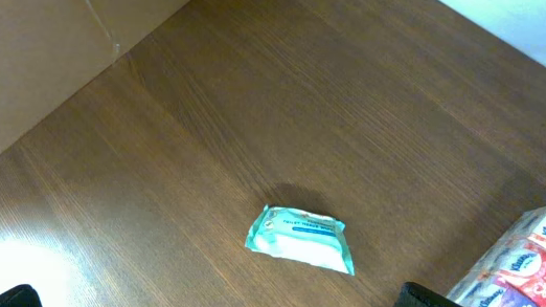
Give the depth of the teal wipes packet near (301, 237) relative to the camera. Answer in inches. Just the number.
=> 15.3
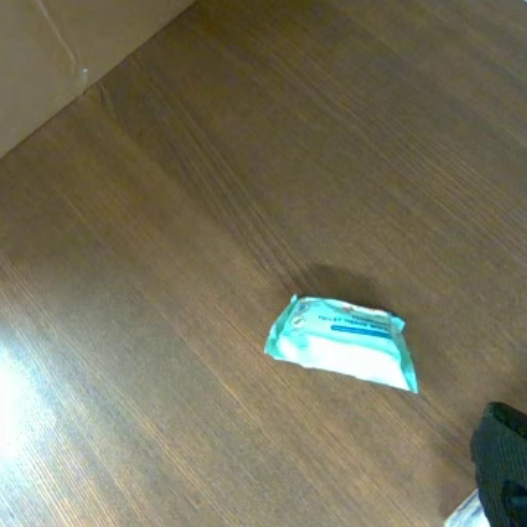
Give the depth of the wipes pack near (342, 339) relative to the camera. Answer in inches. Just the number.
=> 15.3
